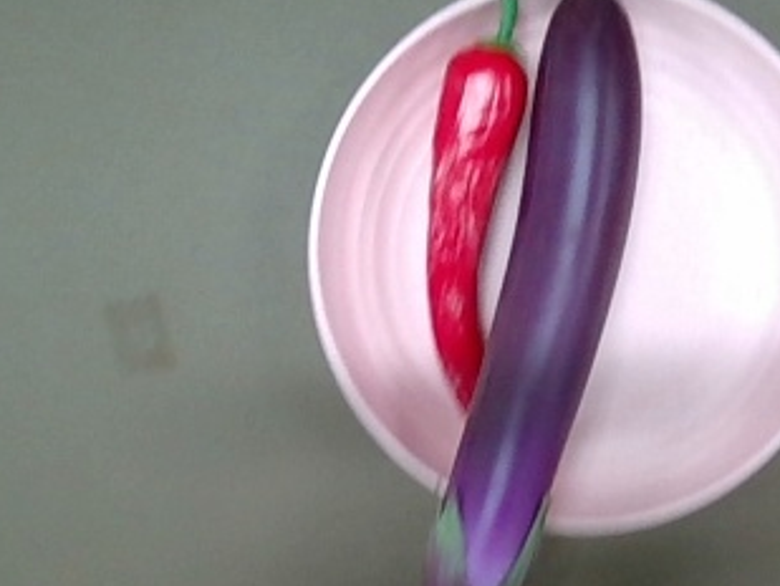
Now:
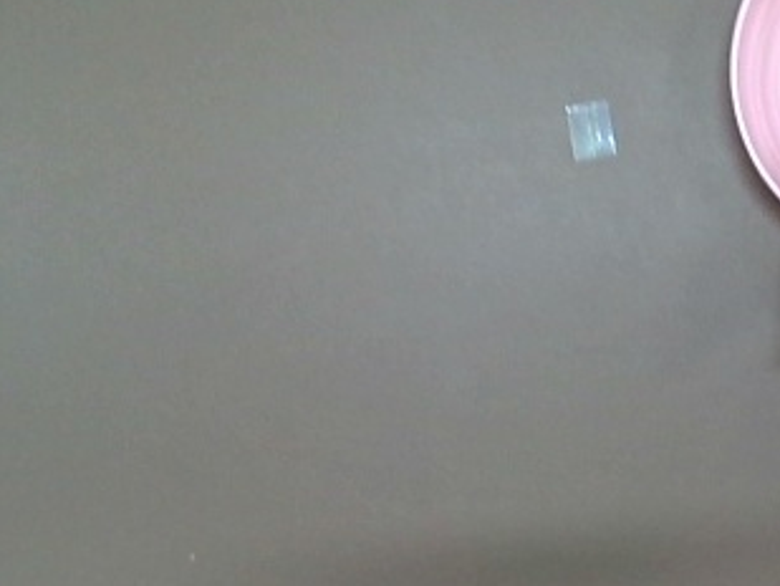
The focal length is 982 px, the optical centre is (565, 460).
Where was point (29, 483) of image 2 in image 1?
out of view
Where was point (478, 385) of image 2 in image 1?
out of view
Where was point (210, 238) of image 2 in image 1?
out of view
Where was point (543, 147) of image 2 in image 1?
[72, 363]
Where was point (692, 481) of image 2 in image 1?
out of view
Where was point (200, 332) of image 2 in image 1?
out of view
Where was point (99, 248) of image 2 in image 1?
out of view
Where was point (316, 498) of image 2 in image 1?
out of view
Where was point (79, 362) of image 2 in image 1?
out of view
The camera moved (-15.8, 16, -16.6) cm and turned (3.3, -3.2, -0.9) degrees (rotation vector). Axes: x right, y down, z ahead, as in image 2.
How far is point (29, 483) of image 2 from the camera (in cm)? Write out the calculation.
In image 1: out of view, so can't triangulate
Depth by eye ≈ 59.3 cm
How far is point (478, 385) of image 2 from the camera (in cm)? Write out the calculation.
In image 1: out of view, so can't triangulate
Depth by eye ≈ 57.6 cm
